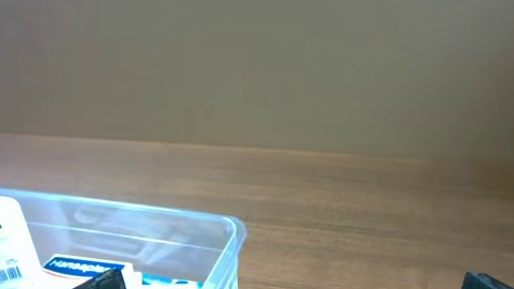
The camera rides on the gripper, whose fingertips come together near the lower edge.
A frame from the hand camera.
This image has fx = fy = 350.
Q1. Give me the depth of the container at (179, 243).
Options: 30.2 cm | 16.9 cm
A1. 30.2 cm

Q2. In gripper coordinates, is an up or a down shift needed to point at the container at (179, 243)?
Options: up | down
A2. down

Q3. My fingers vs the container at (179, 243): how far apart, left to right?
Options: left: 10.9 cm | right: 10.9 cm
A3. left: 10.9 cm

